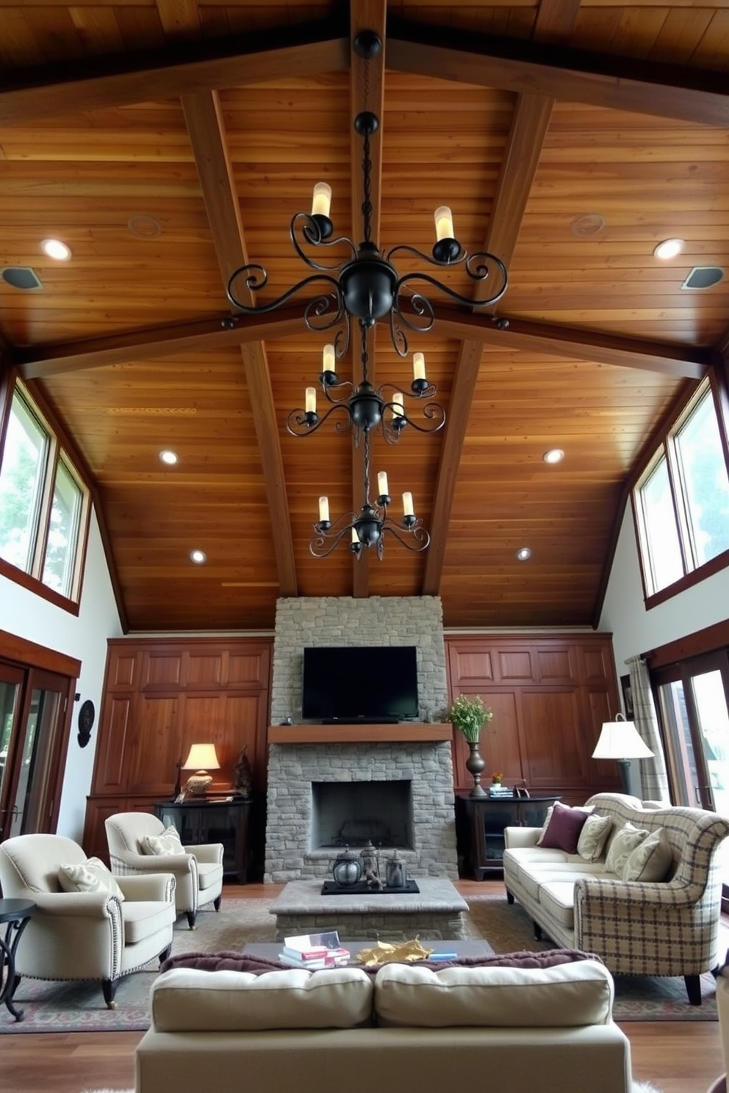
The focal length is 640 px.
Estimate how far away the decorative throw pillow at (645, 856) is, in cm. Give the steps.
Edges: (659, 829), (659, 882)
Actual size ~ 30.1 cm
Size in the image = 882 - 829 = 53 px
Distance = focal length * actual size / size in the image = 640 * 30.1 / 53 = 363.5 cm
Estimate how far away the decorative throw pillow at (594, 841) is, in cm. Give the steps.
Edges: (601, 816), (584, 860)
Actual size ~ 35.5 cm
Size in the image = sqrt((601 - 584)**2 + (860 - 816)**2) = 47 px
Distance = focal length * actual size / size in the image = 640 * 35.5 / 47 = 483.4 cm
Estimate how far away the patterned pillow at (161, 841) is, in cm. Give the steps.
Edges: (139, 842), (181, 842)
Actual size ~ 33.6 cm
Size in the image = 181 - 139 = 42 px
Distance = focal length * actual size / size in the image = 640 * 33.6 / 42 = 512.0 cm
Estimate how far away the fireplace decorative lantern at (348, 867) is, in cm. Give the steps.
Edges: (346, 847), (346, 887)
Actual size ~ 28.7 cm
Size in the image = 887 - 847 = 40 px
Distance = focal length * actual size / size in the image = 640 * 28.7 / 40 = 459.2 cm
